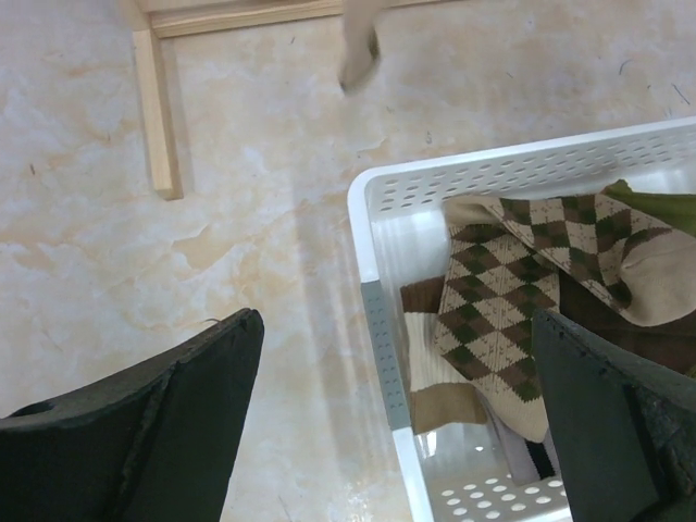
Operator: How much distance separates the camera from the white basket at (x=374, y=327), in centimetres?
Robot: Approximately 25.4 centimetres
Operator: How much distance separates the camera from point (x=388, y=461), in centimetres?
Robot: Approximately 31.8 centimetres
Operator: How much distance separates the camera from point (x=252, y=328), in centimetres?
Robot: Approximately 14.6 centimetres
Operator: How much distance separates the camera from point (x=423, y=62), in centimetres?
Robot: Approximately 37.7 centimetres
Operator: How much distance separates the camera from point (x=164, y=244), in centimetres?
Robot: Approximately 34.8 centimetres
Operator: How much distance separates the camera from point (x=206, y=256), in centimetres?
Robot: Approximately 34.6 centimetres
